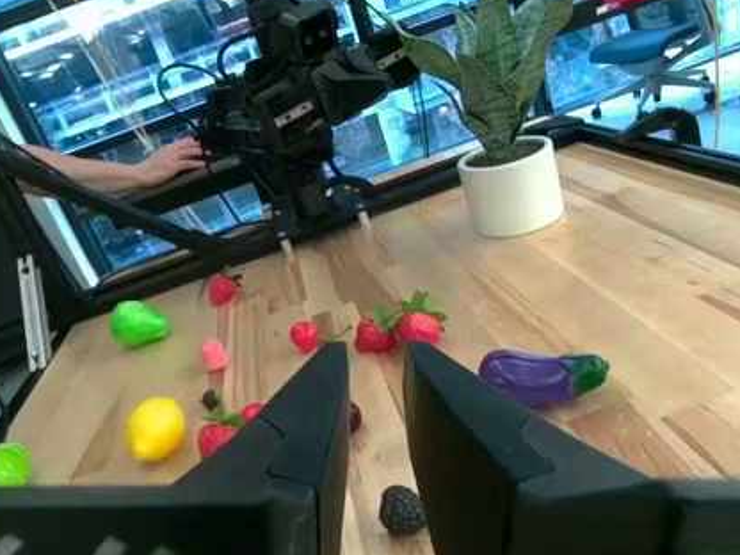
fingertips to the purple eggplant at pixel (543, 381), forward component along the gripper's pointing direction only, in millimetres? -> 195 millimetres
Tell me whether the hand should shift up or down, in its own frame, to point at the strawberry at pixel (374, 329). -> Down
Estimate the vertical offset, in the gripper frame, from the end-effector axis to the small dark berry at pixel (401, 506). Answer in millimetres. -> 165 millimetres down
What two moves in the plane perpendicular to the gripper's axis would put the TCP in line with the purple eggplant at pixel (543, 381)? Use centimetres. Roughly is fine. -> 11 centimetres to the right, then 12 centimetres down
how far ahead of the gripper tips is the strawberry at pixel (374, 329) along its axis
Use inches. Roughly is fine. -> 13 inches
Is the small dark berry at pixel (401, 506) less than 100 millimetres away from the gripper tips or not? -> No
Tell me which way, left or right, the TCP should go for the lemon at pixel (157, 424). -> Left
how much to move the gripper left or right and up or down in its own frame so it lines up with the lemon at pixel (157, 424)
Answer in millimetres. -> 138 millimetres to the left, then 202 millimetres down
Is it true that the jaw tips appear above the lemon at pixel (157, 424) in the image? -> Yes
